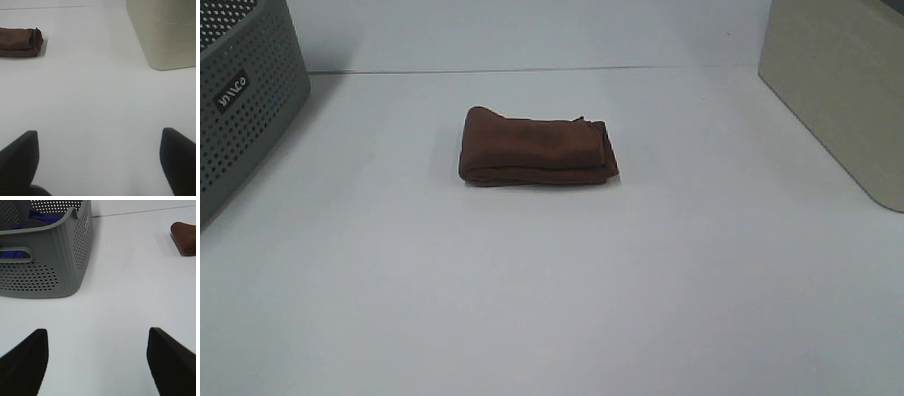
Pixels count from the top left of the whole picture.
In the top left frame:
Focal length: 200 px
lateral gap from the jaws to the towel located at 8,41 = left: 20.2 centimeters
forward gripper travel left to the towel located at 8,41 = 39.7 centimeters
